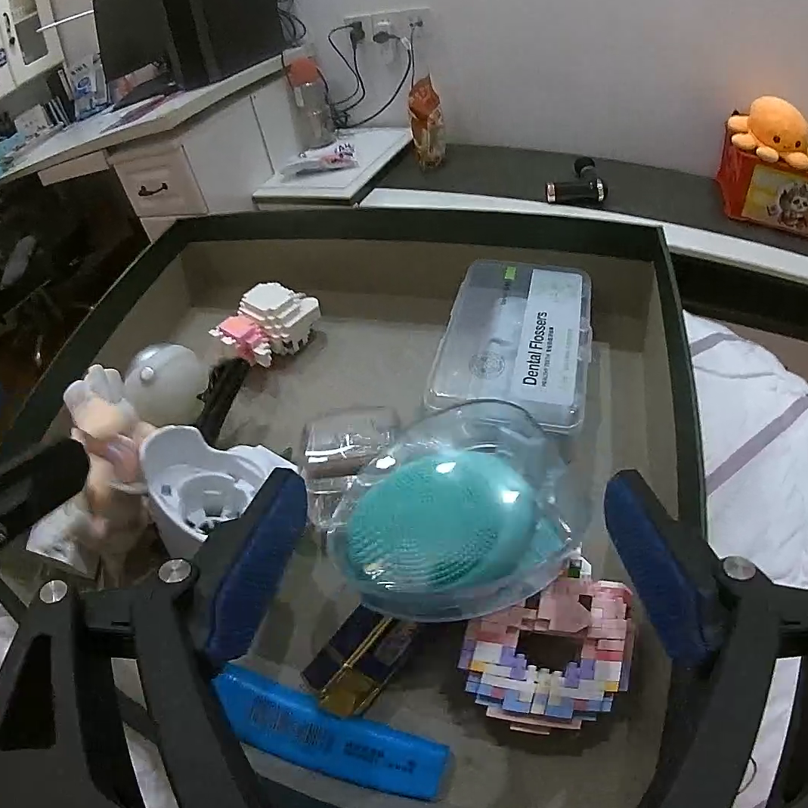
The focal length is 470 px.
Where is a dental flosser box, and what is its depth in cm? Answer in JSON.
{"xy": [521, 342], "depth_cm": 17.9}
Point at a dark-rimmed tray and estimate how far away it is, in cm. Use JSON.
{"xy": [678, 366], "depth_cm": 14.5}
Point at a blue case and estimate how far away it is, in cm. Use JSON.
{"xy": [326, 735], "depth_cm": 10.1}
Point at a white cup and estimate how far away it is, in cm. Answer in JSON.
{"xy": [205, 496], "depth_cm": 13.6}
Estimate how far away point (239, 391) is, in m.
0.217
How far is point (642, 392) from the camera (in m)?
0.194
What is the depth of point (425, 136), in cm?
100.1
